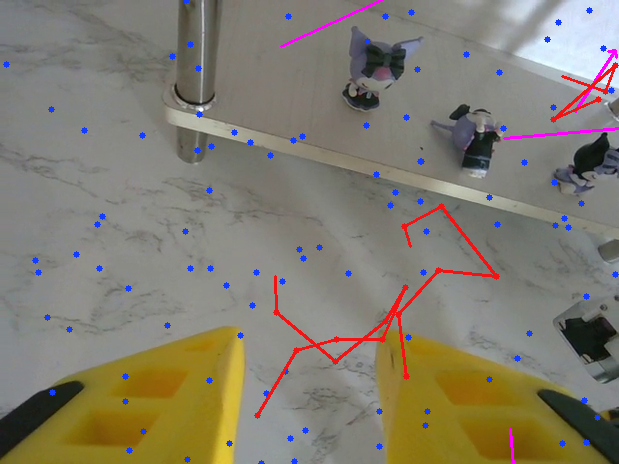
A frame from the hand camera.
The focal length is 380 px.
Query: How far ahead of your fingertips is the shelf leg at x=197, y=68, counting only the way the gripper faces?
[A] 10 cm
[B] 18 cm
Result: B
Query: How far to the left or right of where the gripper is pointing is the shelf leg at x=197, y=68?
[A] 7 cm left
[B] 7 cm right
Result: A
